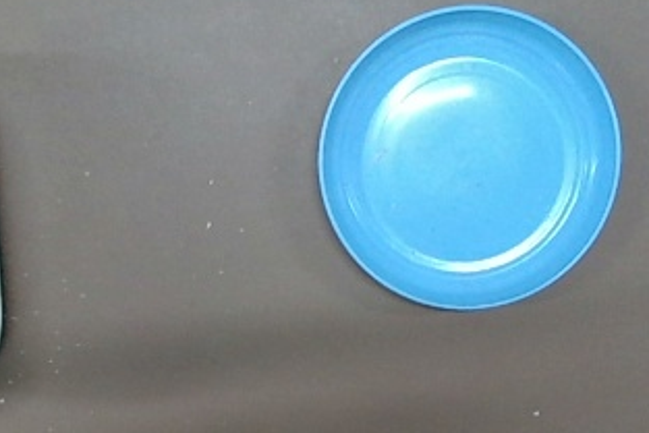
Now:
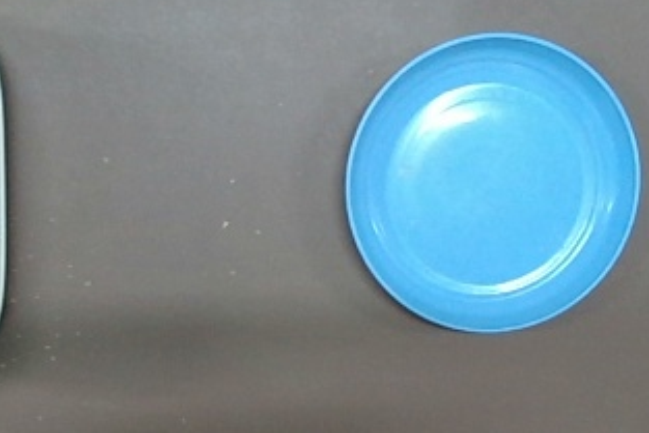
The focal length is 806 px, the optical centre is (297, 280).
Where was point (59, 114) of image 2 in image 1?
[38, 134]
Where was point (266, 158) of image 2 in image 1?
[242, 156]
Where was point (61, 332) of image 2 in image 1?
[61, 345]
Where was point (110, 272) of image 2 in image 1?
[103, 282]
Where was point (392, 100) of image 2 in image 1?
[359, 85]
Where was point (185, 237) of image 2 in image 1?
[171, 241]
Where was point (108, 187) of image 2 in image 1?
[92, 200]
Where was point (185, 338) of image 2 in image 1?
[181, 341]
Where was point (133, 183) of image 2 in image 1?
[115, 193]
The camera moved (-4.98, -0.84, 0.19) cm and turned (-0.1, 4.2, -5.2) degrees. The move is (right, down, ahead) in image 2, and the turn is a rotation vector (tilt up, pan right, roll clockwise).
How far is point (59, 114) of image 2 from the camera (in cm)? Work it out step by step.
In image 1: (38, 134)
Lens distortion: small
Corrected for the turn = (38, 134) rotated by (0.1, -4.2, 5.2) degrees = (-14, 102)
Disparity in x = -14 − 59 = -73 px
Pixels from centre = -14 − 297 = -311 px
Depth = (focal length × move right − pixels from centre × move ahead) / disparity = (806 × (-4.98) − (-311) × 0.19) / (-73) = (-4013.88 − (-59.09)) / (-73) = -3954.79 / (-73) = 54.2 cm
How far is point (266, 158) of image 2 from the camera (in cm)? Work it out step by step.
In image 1: (242, 156)
Lens distortion: small
Corrected for the turn = (242, 156) rotated by (0.1, -4.2, 5.2) degrees = (194, 146)
Disparity in x = 194 − 266 = -72 px
Pixels from centre = 194 − 297 = -103 px
Depth = (focal length × move right − pixels from centre × move ahead) / disparity = (806 × (-4.98) − (-103) × 0.19) / (-72) = (-4013.88 − (-19.57)) / (-72) = -3994.31 / (-72) = 55.5 cm
